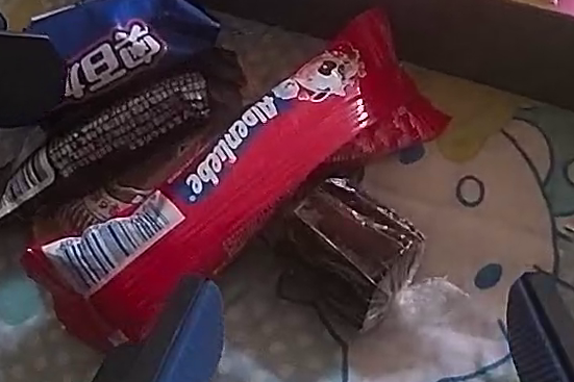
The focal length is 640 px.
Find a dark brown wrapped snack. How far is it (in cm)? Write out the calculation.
Location: (351, 244)
Edges: (283, 212), (397, 295)
Apparent size = √((397 - 283)² + (295 - 212)²) = 141 px
Actual size ≈ 3.2 cm
Depth = focal length × actual size / apparent size = 640 × 3.2 / 141 = 14.5 cm
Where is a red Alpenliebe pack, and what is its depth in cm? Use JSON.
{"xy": [230, 176], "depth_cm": 14.1}
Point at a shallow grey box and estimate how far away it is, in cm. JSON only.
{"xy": [407, 18], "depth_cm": 17.5}
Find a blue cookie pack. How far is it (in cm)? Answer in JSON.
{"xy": [128, 41], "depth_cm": 15.2}
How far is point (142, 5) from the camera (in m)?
0.156
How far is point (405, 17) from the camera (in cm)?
17.4
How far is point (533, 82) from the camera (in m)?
0.176
